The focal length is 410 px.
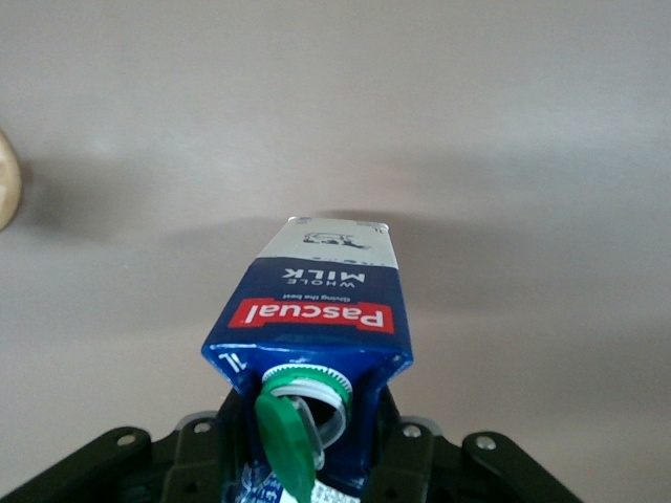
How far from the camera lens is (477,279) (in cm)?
39.6

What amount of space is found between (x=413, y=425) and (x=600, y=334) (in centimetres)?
38.4

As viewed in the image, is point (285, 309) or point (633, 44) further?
point (633, 44)

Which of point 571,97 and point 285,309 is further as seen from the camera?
point 571,97

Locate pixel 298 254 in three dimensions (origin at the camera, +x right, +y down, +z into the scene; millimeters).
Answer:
(-21, -1, 213)

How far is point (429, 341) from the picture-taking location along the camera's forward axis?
1.343 ft

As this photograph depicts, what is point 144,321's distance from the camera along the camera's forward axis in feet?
1.312

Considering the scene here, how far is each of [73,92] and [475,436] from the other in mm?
410

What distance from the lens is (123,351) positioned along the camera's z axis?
40.7 cm

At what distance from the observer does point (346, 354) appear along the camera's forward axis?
0.132 metres

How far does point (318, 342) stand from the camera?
0.133 meters

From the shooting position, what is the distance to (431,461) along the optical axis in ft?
0.346

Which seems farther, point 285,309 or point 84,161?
point 84,161

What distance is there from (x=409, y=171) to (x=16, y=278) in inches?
15.30

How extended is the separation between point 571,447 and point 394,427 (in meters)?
0.431

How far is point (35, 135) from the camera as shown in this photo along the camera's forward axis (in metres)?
0.360

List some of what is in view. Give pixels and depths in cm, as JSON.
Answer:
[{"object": "milk", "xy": [316, 304], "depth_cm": 15.9}]

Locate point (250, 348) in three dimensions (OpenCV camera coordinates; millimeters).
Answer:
(-29, 30, 131)
